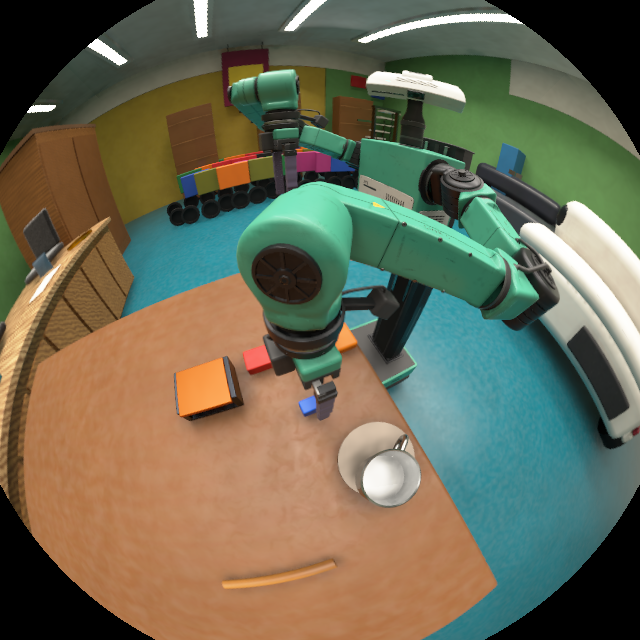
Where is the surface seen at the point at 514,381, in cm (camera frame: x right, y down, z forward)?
(160.6, 50.8, 122.8)

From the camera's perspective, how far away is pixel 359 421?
400mm

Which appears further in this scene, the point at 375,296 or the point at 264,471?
the point at 264,471

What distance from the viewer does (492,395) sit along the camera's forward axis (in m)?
1.18

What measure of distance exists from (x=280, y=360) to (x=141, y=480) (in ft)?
1.61

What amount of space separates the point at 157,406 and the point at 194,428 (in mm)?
128

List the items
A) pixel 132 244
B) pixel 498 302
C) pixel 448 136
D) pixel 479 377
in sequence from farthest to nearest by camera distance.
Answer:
pixel 448 136, pixel 132 244, pixel 479 377, pixel 498 302

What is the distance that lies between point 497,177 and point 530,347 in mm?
3208

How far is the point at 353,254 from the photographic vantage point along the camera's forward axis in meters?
0.18

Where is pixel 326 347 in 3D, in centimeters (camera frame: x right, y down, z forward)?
(0.5, 2.3, 18.1)

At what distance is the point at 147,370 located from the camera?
0.45 metres

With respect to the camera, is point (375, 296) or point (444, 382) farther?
point (444, 382)

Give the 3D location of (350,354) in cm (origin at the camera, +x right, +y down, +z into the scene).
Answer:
(7.2, 8.1, 50.4)

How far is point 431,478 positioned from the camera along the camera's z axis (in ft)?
1.01

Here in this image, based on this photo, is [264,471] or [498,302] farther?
[264,471]

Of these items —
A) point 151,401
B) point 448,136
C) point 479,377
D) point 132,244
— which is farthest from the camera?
point 448,136

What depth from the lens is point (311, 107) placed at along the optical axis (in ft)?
12.57

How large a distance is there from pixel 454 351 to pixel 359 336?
848 mm

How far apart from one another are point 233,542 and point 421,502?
1.197ft

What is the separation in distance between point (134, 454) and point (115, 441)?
0.277 ft

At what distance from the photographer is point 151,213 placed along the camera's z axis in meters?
3.98

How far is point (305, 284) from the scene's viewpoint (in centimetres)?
11.7

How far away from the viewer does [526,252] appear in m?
0.17
